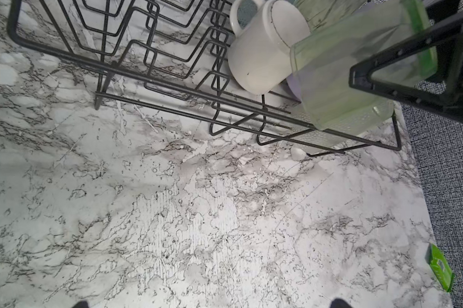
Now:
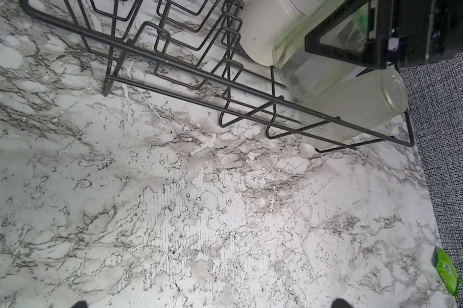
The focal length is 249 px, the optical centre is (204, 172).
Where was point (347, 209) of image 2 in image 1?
[339, 209]
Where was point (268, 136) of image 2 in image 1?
[258, 142]
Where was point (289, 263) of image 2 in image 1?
[282, 264]
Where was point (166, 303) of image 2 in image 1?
[160, 306]
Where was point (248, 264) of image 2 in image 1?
[241, 266]
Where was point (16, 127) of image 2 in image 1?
[13, 141]
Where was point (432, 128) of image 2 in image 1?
[425, 127]
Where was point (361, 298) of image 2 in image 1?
[354, 296]
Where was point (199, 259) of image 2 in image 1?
[191, 262]
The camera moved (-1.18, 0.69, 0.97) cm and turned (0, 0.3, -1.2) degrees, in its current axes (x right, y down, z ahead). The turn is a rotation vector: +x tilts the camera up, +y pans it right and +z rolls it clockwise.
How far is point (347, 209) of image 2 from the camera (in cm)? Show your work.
In image 1: (339, 209)
Lens distortion: small
Without the rotation = (339, 209) rotated by (0, -0.3, 1.2) degrees = (337, 212)
Parallax in x = 337 - 347 = -10 px
Pixels from centre = 337 - 204 = 133 px
Depth = (focal length * move right - pixels from centre * move ahead) / parallax = (249 * (-1.18) - 133 * 0.97) / (-10) = (-293.82 - 129.01) / (-10) = -422.83 / (-10) = 42.3 cm
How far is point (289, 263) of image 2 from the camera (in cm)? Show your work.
In image 1: (282, 264)
Lens distortion: small, but non-square pixels can throw off triangulation
Depth by eye: about 33.6 cm
